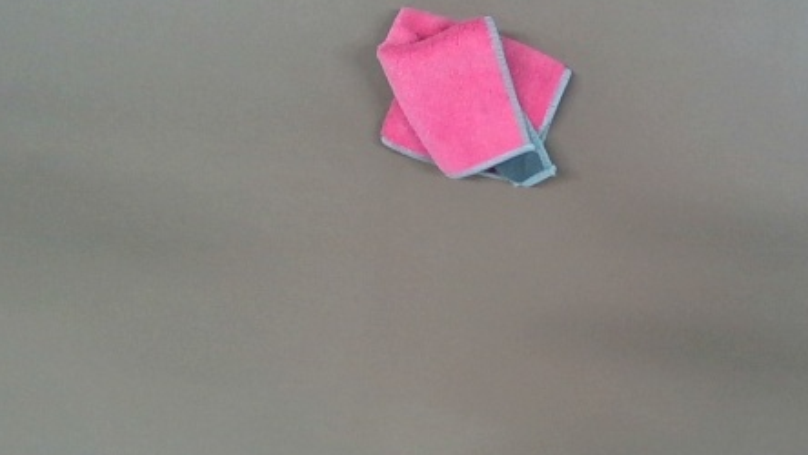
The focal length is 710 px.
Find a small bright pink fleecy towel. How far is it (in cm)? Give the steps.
Location: (475, 91)
Edge pixels: (393, 87), (555, 109)
Size in pixels = √((555 − 393)² + (109 − 87)²) = 163 px
Actual size ≈ 12.1 cm
Distance from the camera = focal length × actual size ÷ size in pixels = 710 × 12.1 ÷ 163 = 52.7 cm
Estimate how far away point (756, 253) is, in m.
0.575
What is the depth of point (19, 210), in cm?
56.1
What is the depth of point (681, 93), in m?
0.536
